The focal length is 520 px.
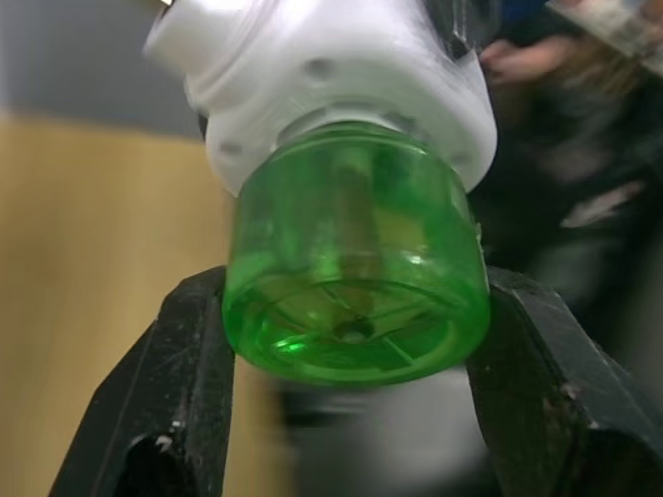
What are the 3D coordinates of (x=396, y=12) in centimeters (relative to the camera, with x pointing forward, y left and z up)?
(8.6, -1.1, 3.9)

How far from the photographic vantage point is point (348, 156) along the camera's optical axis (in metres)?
0.078

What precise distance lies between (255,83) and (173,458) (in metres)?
0.060

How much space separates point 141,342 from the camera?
2.68 inches

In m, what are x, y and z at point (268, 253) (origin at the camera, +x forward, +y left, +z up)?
(0.073, 0.009, -0.001)

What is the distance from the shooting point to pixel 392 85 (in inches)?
3.35

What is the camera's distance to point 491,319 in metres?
0.079

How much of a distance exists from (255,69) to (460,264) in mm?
47

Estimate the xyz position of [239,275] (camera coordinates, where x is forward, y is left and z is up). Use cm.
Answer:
(7.4, 1.3, -0.4)

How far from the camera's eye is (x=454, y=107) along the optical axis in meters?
0.089

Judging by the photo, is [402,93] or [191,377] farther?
[402,93]

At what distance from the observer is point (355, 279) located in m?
0.068

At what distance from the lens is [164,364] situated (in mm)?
64

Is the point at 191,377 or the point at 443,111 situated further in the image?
the point at 443,111

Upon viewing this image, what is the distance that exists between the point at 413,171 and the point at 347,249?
18 mm

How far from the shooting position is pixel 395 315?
0.075 meters

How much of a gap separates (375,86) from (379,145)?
0.50 inches

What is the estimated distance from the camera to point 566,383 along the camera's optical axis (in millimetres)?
63

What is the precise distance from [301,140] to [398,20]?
2.6cm

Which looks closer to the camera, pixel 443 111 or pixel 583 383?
pixel 583 383

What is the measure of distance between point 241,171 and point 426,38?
4.1 centimetres
